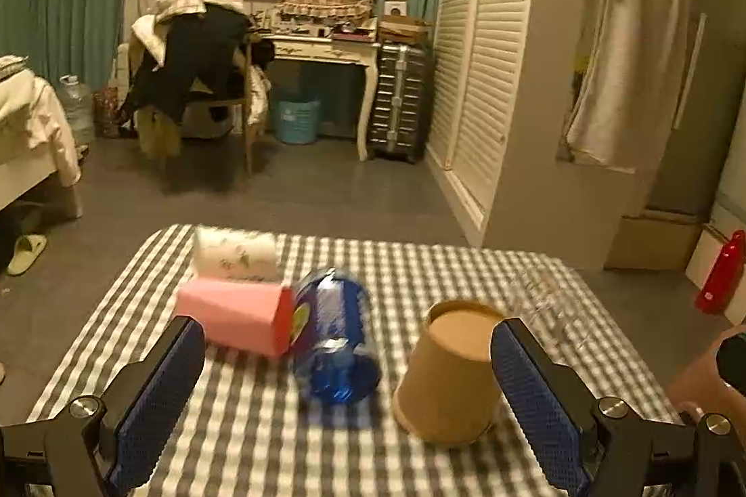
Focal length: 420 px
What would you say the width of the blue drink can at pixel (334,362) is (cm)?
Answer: 6 cm
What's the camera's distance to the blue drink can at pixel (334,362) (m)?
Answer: 0.29 m
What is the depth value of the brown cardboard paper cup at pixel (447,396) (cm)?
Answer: 26 cm
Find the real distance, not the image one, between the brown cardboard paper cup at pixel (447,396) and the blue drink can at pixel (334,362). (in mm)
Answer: 84 mm
